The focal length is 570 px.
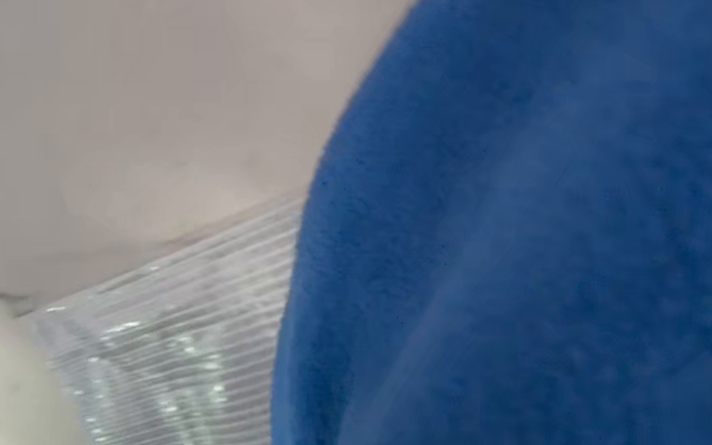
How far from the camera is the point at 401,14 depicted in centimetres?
10.6

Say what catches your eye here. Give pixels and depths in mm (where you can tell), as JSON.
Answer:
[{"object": "blue cloth", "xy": [710, 166]}, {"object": "bag", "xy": [179, 359], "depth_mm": 153}]

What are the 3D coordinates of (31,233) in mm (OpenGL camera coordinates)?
(-95, -3, -169)

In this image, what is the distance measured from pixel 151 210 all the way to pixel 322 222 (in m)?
0.055

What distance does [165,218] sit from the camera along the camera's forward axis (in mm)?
144

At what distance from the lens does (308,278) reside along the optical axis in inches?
4.61

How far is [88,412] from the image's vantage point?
0.577ft

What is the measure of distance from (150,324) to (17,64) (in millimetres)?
75

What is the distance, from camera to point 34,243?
0.556 ft

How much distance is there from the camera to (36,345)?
180mm

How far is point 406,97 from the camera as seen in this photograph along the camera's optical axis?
0.335 ft

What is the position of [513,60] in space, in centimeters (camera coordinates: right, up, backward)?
(2.6, 2.5, -9.3)

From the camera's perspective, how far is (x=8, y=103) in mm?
161

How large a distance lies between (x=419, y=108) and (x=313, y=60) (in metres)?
0.028
